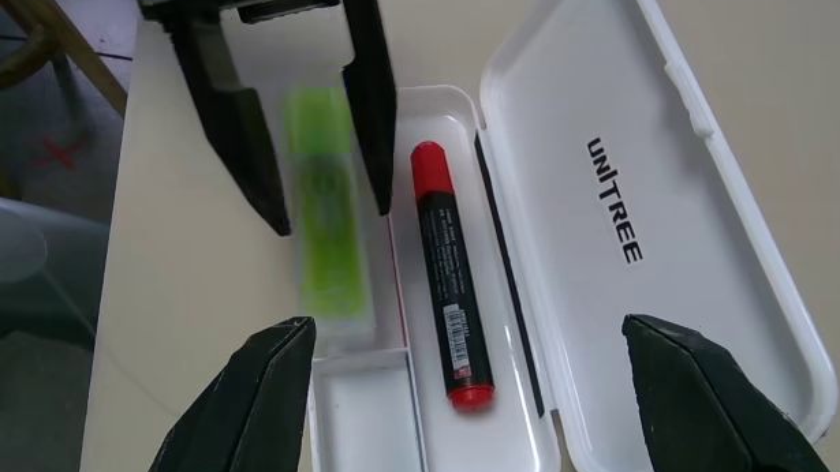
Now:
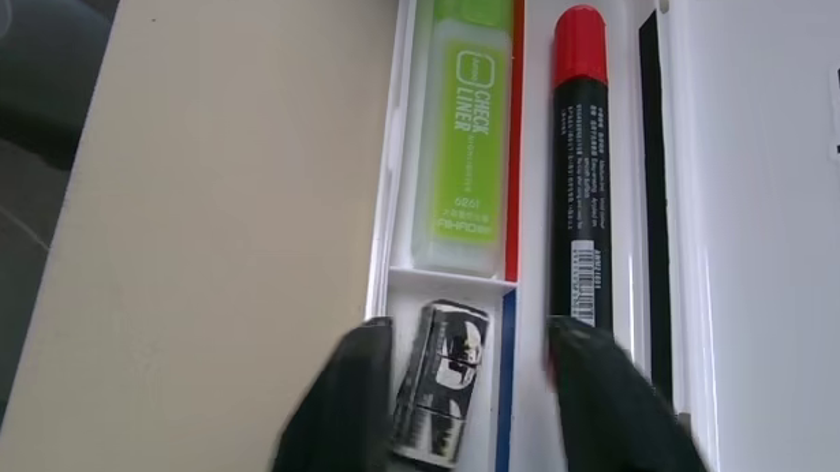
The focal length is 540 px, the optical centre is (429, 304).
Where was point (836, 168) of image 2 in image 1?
[602, 210]
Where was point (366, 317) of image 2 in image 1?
[309, 397]
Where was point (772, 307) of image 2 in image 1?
[592, 315]
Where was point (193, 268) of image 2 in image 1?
[183, 393]
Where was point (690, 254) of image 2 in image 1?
[540, 292]
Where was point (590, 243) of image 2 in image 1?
[455, 305]
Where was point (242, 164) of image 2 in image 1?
[205, 315]
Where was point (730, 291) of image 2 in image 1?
[568, 311]
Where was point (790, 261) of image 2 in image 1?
[593, 279]
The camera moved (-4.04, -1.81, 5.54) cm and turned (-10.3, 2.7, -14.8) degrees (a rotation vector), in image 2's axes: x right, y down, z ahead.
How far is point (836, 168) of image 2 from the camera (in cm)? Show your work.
In image 1: (602, 210)
Lens distortion: small
Without the rotation = (602, 210) rotated by (10.3, -2.7, 14.8) degrees = (612, 155)
Parallax in x = 612 − 836 = -224 px
Pixels from centre = 612 − 429 = 183 px
Depth = (focal length × move right − pixels from centre × move ahead) / parallax = (540 × (-4.04) − 183 × 5.54) / (-224) = (-2181.6 − 1013.82) / (-224) = -3195.42 / (-224) = 14.3 cm
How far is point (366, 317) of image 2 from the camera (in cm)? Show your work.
In image 1: (309, 397)
Lens distortion: small
Without the rotation = (309, 397) rotated by (10.3, -2.7, 14.8) degrees = (276, 264)
Parallax in x = 276 − 366 = -90 px
Pixels from centre = 276 − 429 = -153 px
Depth = (focal length × move right − pixels from centre × move ahead) / parallax = (540 × (-4.04) − (-153) × 5.54) / (-90) = (-2181.6 − (-847.62)) / (-90) = -1333.98 / (-90) = 14.8 cm
